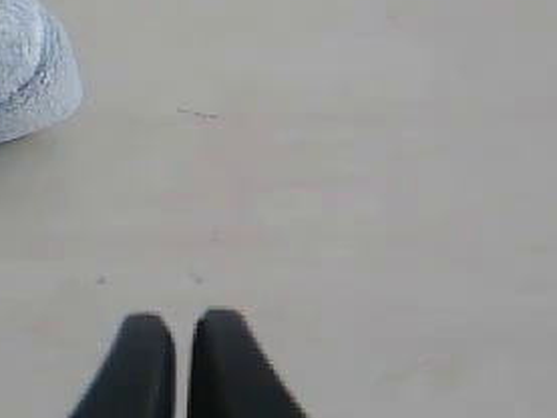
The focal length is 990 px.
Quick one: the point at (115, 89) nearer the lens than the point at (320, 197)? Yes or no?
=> No
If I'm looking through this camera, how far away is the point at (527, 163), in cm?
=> 43.2 centimeters
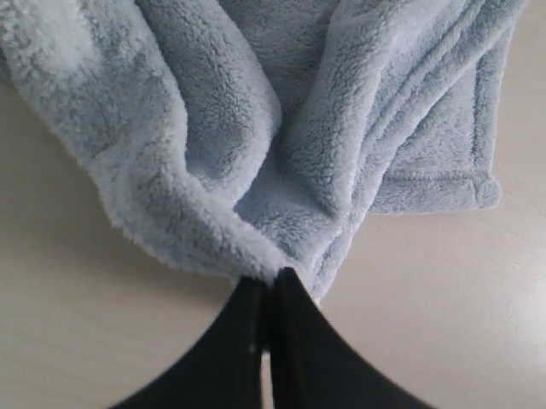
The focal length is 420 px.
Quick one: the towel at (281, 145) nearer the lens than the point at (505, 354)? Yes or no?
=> Yes
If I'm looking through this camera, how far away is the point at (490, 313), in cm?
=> 25.7 centimeters
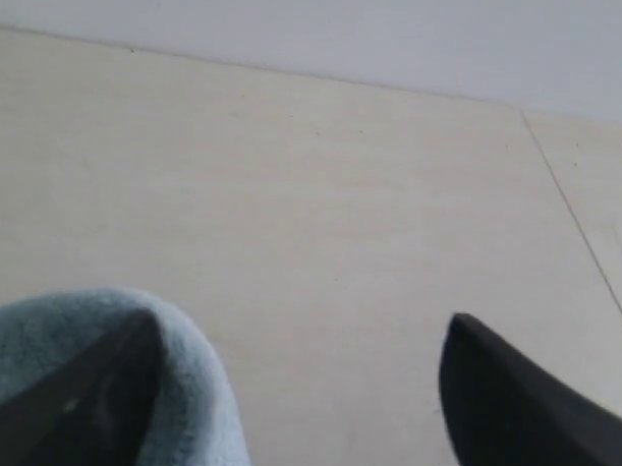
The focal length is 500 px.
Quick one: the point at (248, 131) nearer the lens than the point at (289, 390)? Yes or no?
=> No
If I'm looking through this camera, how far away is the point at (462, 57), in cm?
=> 42.3 centimeters
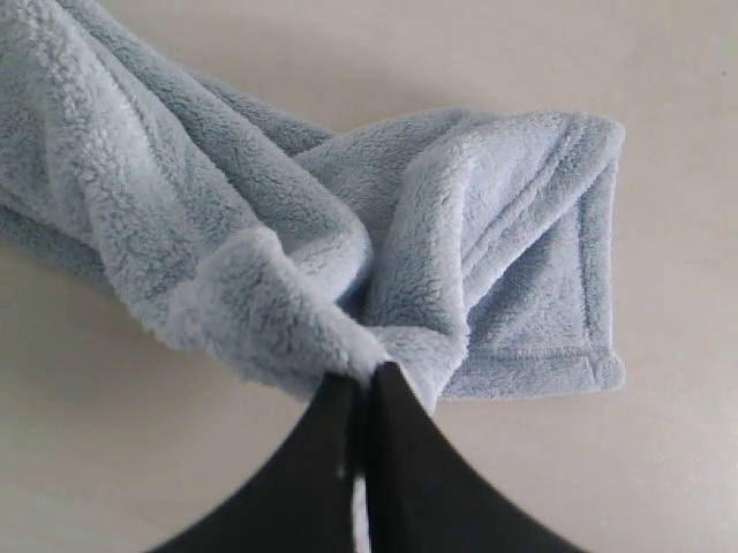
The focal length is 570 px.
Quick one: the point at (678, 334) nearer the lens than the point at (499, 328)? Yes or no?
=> No
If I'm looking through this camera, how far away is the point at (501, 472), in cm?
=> 27.5 centimeters
